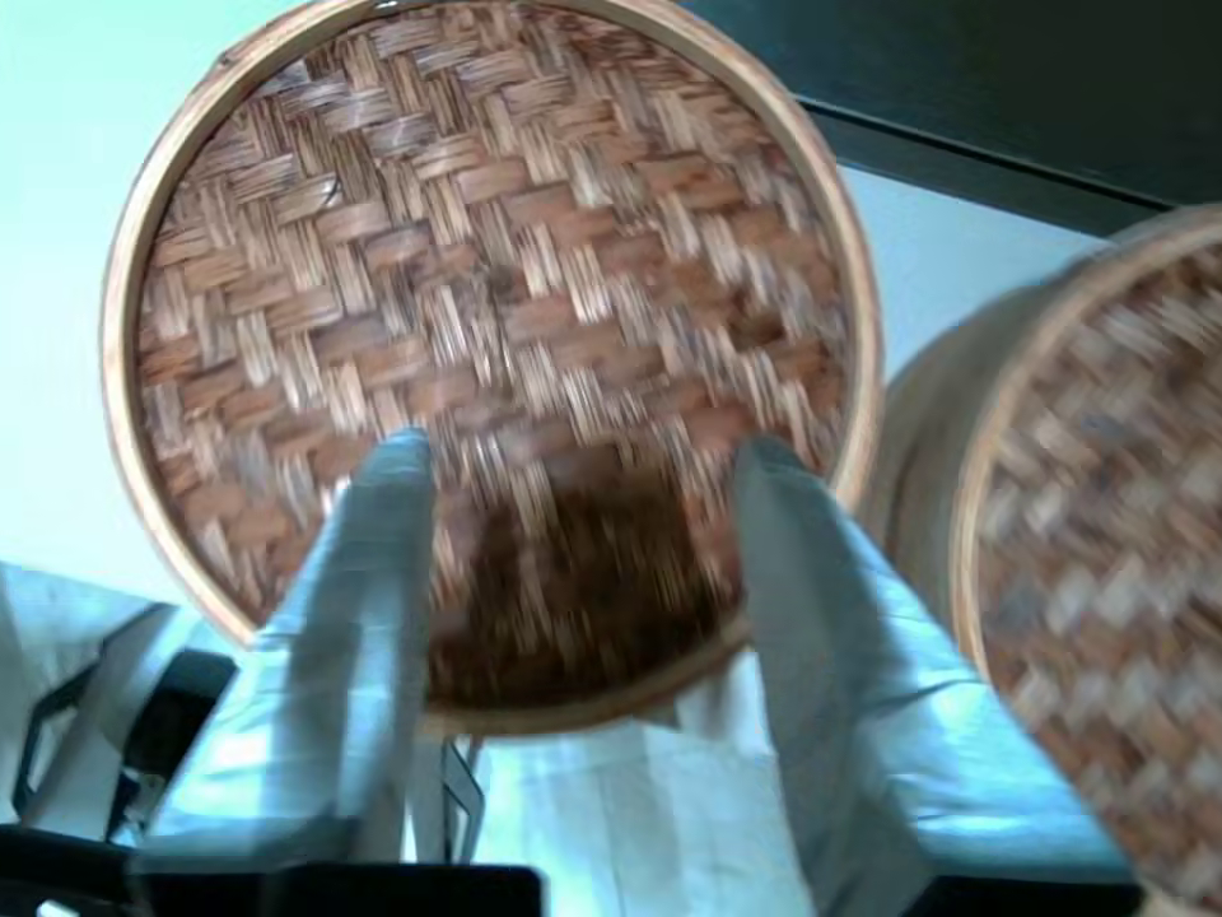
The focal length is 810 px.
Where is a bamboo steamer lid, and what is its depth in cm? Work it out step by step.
Location: (485, 292)
Endpoints: (105, 368), (876, 368)
Size in the image = 876 − 105 = 771 px
True size ≈ 27.3 cm
Distance = focal length × true size / size in the image = 810 × 27.3 / 771 = 28.7 cm
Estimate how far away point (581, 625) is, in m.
0.297
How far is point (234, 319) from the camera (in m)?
0.301
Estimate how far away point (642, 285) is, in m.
0.294
